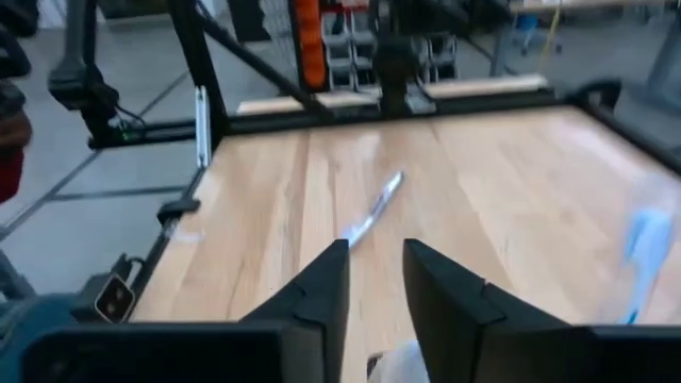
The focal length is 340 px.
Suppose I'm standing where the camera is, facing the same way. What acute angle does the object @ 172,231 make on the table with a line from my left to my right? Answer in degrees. 24
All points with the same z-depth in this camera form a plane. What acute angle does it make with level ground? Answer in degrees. 53
